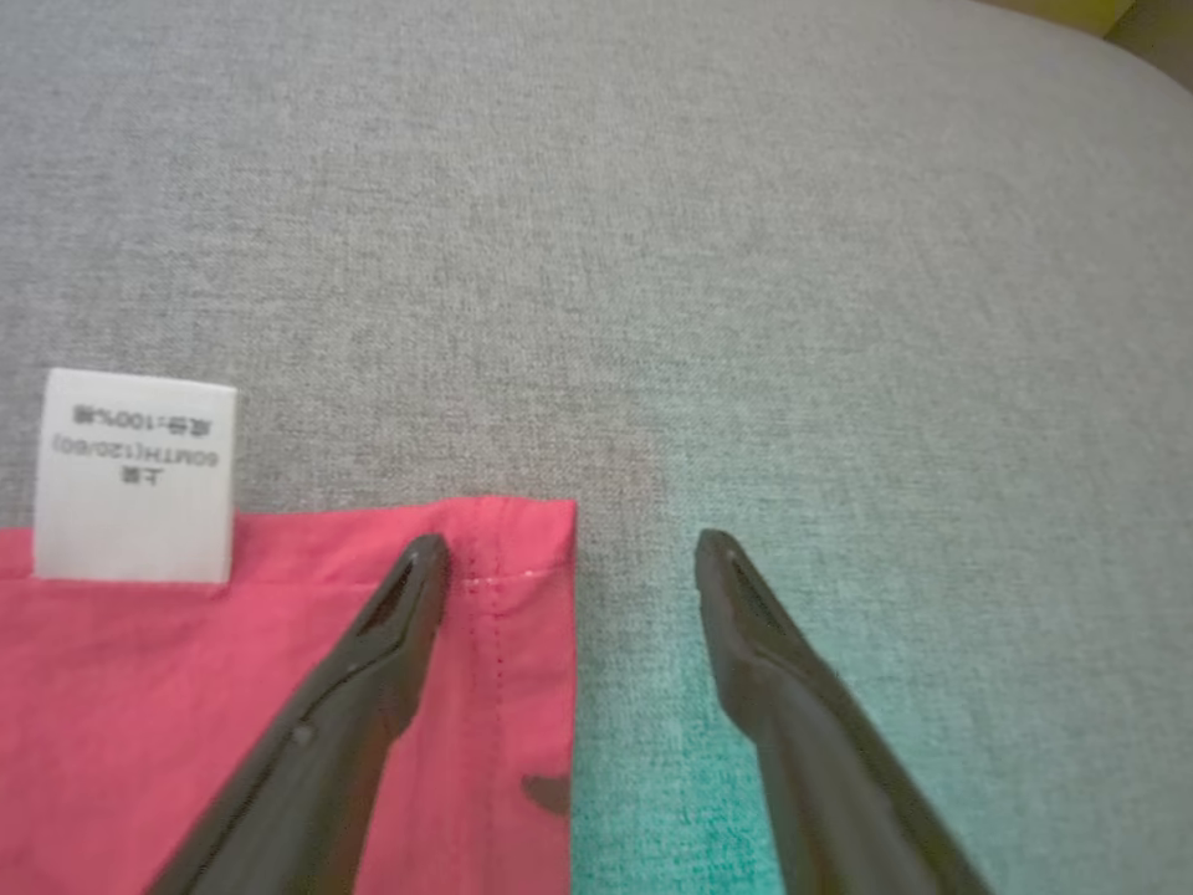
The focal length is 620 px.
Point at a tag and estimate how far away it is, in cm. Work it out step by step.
Position in the image: (136, 430)
Endpoints: (130, 580), (139, 377)
Span in pixels = √((139 − 130)² + (580 − 377)²) = 203 px
Physical span ≈ 3.2 cm
Distance from the camera = focal length × physical span / span in pixels = 620 × 3.2 / 203 = 9.8 cm
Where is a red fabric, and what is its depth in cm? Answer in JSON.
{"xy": [14, 719], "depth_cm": 8.9}
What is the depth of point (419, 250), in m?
0.151
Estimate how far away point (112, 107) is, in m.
0.159
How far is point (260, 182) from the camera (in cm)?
15.3
